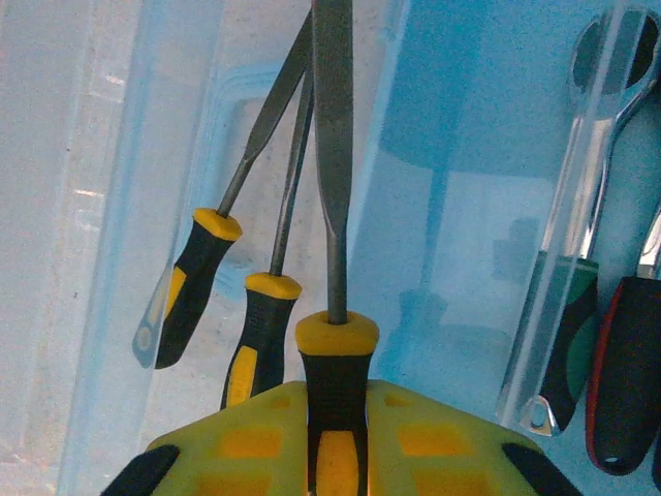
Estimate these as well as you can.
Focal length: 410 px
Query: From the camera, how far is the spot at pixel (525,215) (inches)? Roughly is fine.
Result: 6 in.
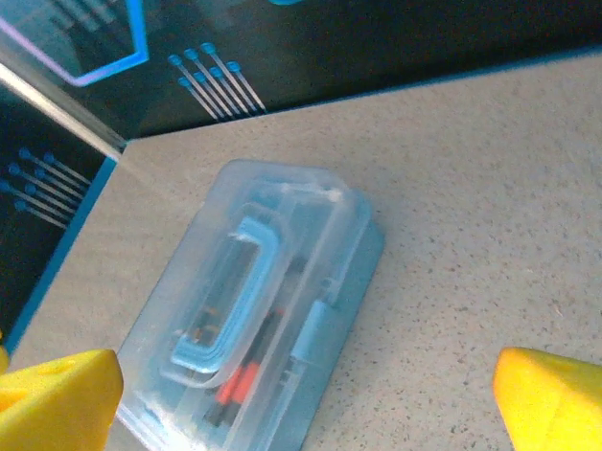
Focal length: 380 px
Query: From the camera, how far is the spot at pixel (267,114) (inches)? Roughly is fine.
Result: 25 in.
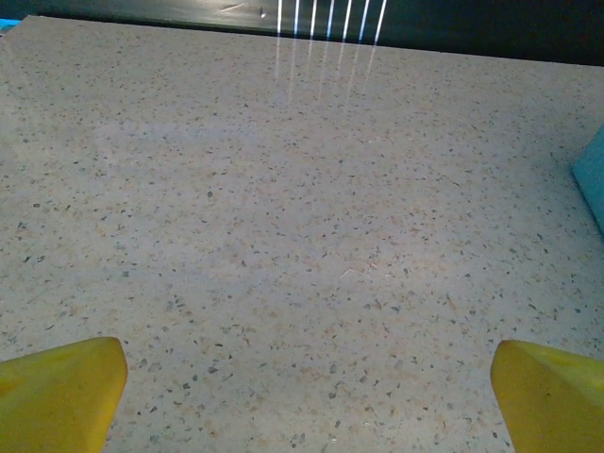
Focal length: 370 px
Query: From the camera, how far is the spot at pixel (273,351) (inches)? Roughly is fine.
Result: 7 in.
